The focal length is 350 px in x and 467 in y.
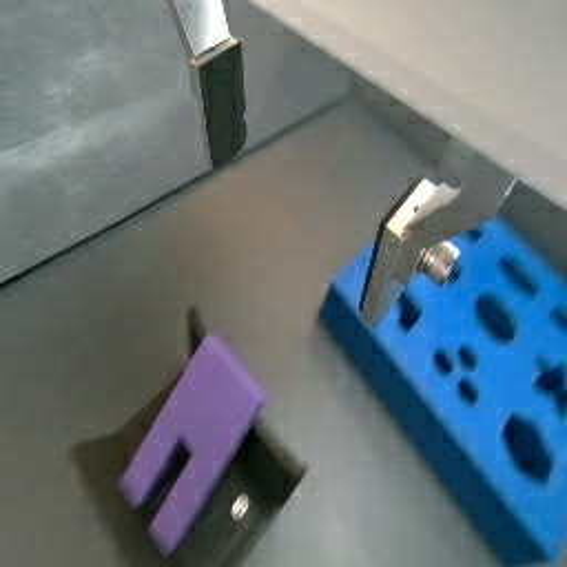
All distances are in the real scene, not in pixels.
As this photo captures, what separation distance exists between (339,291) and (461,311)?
0.125m

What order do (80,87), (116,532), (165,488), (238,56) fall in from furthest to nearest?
(80,87) → (165,488) → (116,532) → (238,56)

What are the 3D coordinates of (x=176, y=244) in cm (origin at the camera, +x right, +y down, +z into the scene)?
(-11.0, -3.2, 37.6)

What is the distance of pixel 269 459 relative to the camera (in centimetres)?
24.5

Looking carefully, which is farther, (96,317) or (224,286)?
(224,286)

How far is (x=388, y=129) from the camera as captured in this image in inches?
21.91

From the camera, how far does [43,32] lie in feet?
1.060

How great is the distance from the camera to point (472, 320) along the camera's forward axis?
0.337 m

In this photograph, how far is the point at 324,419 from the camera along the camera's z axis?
1.037ft

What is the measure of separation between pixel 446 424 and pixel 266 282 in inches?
7.75

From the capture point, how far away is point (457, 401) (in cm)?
29.1

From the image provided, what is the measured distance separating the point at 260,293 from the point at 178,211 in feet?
0.404

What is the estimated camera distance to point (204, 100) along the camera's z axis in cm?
14.7

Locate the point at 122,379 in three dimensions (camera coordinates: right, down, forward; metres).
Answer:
(-0.134, 0.063, 0.299)

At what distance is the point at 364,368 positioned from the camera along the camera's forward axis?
13.24 inches

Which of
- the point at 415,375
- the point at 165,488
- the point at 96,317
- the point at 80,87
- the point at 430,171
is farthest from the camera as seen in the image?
the point at 430,171

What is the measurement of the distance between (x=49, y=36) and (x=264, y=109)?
249 millimetres

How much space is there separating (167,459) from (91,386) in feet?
0.329

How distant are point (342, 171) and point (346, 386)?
0.805ft

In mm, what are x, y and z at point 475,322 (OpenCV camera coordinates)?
(194, 28, 335)

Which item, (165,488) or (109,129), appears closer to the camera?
(165,488)

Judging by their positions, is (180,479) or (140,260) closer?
(180,479)

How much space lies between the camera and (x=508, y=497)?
26.2cm
